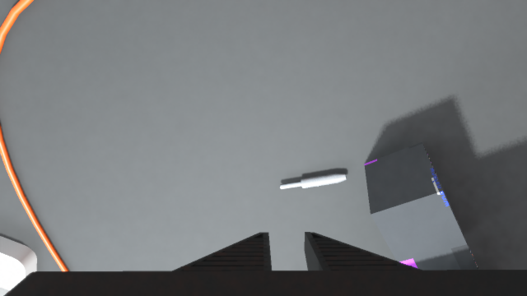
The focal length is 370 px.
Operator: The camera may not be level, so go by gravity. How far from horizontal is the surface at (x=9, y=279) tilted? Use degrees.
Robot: approx. 0°
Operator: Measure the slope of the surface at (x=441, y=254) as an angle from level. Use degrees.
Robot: approx. 0°
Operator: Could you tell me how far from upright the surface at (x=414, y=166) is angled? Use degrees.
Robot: approx. 0°
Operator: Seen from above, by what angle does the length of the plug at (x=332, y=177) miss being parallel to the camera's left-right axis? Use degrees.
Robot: approx. 18°
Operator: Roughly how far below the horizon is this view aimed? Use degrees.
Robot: approx. 59°
